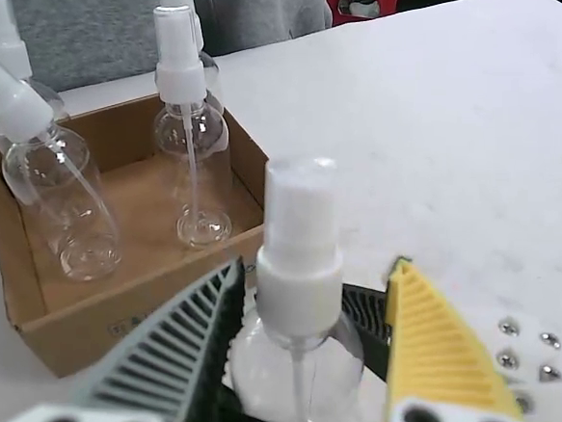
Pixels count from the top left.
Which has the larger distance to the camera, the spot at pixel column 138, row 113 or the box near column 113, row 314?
The spot at pixel column 138, row 113 is further.
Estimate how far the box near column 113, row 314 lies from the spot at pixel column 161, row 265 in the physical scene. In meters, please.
About 0.068 m.
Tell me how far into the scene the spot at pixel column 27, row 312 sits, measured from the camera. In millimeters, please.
Maybe 227 mm.
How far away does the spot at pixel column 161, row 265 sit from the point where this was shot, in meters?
Somewhere near 0.288 m.
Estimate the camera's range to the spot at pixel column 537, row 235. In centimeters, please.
Estimated at 30.2 cm.
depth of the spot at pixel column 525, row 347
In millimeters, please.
About 246 mm.
